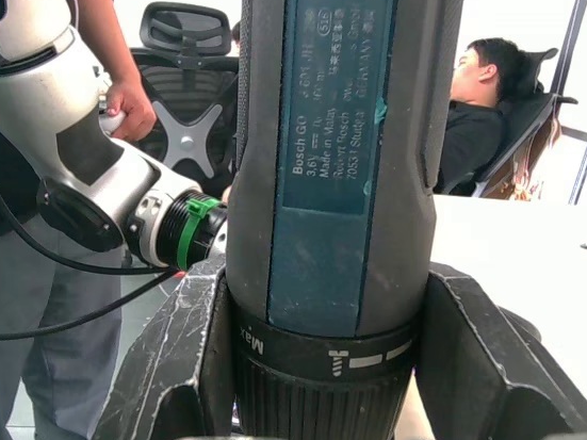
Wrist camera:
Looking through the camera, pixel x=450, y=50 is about 6 centimetres away.
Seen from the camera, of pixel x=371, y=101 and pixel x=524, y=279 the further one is pixel x=524, y=279.
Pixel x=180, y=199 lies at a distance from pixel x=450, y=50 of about 23 centimetres.
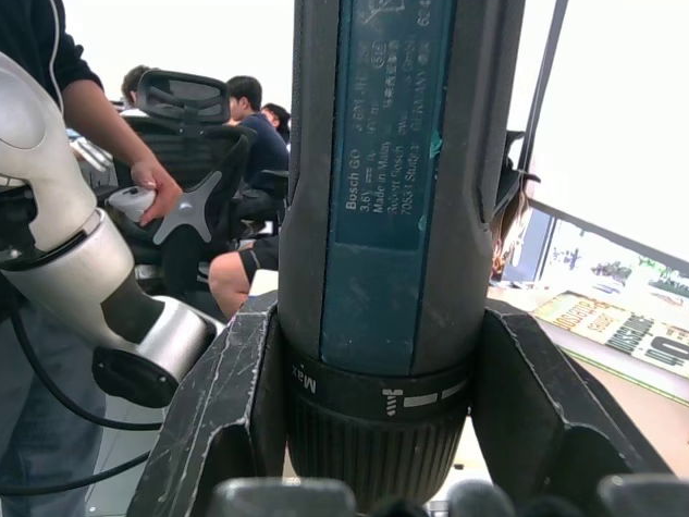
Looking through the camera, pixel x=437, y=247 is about 6 centimetres away.
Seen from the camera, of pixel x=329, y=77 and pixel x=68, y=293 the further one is pixel x=68, y=293.
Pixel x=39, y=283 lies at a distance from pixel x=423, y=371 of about 27 centimetres.
